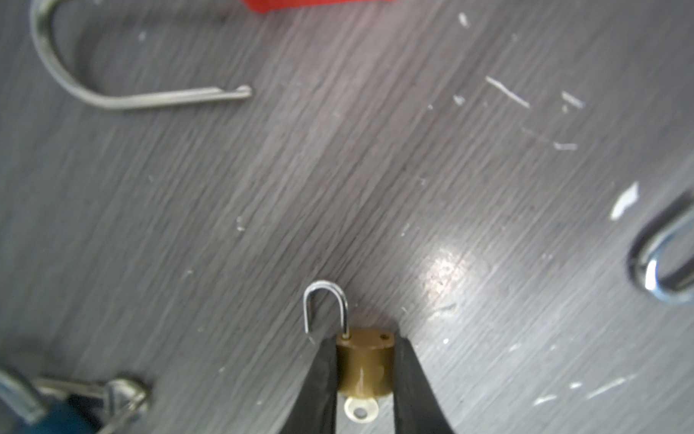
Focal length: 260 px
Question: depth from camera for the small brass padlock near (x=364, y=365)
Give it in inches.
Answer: Approx. 3.5 inches.

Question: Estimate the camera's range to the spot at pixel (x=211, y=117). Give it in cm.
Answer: Approx. 8.3 centimeters.

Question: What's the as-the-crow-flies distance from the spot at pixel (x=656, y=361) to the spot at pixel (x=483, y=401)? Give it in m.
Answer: Approx. 0.072 meters.

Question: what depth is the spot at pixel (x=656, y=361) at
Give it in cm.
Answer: Approx. 9.7 centimeters.

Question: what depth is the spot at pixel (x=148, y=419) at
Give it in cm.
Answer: Approx. 11.0 centimeters.

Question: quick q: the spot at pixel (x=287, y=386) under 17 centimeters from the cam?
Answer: Yes.

